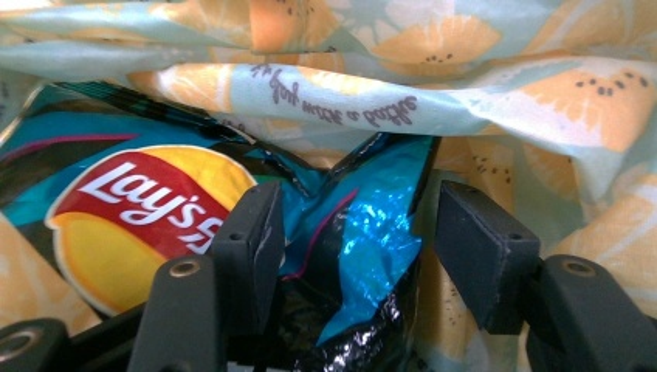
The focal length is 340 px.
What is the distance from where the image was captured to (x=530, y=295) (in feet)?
0.207

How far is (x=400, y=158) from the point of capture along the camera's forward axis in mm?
94

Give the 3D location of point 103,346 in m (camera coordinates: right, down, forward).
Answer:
(-0.039, 0.028, 0.058)

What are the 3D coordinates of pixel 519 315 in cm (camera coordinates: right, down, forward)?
(3.9, 2.6, 6.7)

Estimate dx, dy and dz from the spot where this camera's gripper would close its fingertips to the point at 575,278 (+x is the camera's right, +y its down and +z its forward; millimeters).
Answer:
(33, 9, -56)

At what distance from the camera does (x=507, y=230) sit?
2.69 inches

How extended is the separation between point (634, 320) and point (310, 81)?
3.09 inches

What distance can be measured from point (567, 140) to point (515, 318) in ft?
0.126

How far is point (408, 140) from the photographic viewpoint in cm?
9.6

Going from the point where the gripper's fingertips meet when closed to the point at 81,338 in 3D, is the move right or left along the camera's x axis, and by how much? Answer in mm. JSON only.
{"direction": "left", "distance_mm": 51}

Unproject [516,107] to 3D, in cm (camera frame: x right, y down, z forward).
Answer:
(4.0, -1.7, 7.2)

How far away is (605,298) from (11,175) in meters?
0.127

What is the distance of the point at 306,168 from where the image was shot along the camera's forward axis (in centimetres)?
10.4

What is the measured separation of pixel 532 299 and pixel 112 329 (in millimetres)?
76

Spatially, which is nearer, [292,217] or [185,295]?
[185,295]

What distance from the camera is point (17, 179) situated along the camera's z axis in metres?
0.081

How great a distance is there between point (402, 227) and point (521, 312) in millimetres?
31

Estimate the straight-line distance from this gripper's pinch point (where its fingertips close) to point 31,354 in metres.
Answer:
0.085

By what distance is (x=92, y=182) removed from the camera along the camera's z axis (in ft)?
0.301

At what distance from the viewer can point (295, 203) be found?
0.322 feet

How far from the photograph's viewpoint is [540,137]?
7.0 cm

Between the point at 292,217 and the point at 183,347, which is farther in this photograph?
the point at 292,217
